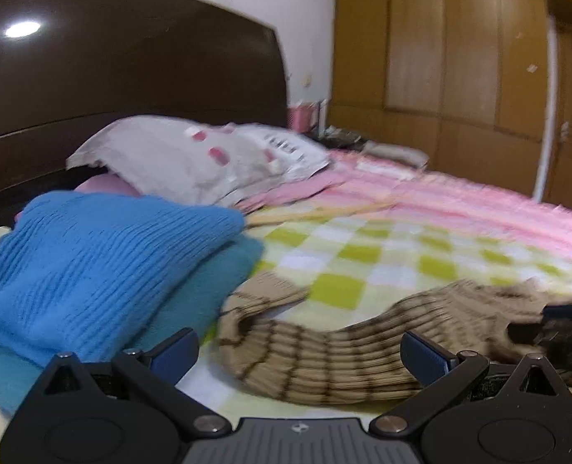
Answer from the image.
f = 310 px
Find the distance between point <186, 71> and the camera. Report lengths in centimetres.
85.9 centimetres
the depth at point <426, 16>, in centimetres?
171.3 centimetres
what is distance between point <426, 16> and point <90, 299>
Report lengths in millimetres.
2558 millimetres
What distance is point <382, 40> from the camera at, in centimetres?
194.0 centimetres
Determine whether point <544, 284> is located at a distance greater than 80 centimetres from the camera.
no
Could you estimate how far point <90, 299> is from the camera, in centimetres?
15.7 centimetres
